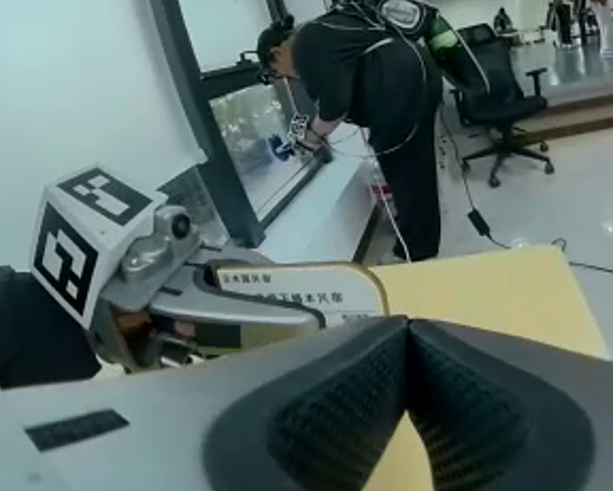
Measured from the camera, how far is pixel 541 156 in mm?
1530

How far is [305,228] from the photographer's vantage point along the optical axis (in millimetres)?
1367

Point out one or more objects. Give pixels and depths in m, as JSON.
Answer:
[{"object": "pale printed strip", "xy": [279, 288], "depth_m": 0.220}]

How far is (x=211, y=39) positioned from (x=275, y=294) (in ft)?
4.74

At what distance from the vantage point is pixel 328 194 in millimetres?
1581

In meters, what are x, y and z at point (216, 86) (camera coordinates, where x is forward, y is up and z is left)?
(1.261, 0.632, 0.406)

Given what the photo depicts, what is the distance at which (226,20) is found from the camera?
132.8 centimetres

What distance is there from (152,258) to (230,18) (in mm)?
1580

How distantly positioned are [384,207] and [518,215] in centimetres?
81.0

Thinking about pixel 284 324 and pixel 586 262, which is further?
pixel 586 262

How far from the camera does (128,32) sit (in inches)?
37.56

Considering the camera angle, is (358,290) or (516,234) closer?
(358,290)

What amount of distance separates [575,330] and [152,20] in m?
1.44

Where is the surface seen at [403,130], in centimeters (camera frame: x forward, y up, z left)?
(109.9, 42.2, -34.7)

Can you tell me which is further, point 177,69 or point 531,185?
point 531,185

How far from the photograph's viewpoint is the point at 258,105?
5.445 ft

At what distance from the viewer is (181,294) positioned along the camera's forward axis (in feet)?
0.71

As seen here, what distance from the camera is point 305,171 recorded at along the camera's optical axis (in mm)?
1891
